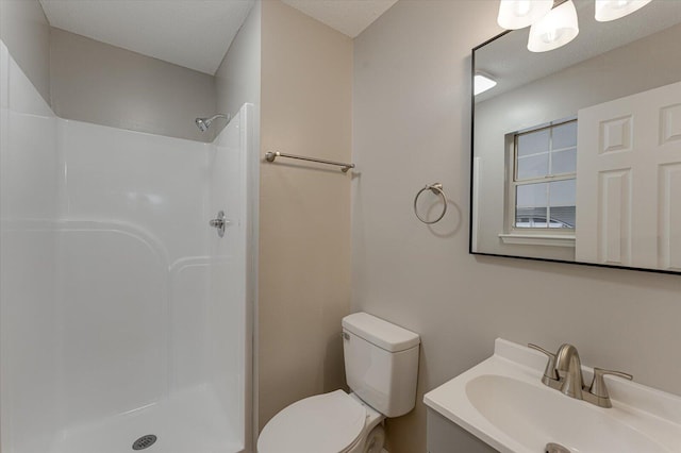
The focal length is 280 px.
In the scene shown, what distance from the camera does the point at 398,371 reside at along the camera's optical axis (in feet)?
4.14

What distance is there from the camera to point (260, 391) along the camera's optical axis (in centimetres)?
140

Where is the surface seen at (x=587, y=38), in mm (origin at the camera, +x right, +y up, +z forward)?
(741, 562, 852)

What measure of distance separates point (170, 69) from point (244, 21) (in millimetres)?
851

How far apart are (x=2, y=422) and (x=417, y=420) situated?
1616 mm

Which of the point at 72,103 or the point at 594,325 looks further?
the point at 72,103

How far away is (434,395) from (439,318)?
452mm

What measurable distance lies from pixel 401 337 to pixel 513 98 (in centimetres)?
107

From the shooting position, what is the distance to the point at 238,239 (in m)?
1.52

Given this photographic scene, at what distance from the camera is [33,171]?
1312 millimetres

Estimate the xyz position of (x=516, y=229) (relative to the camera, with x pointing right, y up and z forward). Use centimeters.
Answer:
(62, -1, 101)

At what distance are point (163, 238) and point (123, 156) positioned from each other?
0.58m

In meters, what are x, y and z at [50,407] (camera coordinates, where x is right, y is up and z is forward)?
(-1.54, -0.97, 1.51)

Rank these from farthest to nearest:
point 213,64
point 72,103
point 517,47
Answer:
point 213,64
point 72,103
point 517,47

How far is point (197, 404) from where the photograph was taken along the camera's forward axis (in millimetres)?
1922

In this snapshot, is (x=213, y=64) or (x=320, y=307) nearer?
(x=320, y=307)

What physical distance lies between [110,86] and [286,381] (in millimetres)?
2178

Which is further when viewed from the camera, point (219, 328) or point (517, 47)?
point (219, 328)

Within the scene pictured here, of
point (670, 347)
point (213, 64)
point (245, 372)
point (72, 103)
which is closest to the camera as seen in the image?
point (670, 347)

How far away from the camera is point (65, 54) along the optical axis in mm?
1756

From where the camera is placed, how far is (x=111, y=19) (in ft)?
5.40

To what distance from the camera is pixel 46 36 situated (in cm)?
162

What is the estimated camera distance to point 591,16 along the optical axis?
0.84 meters
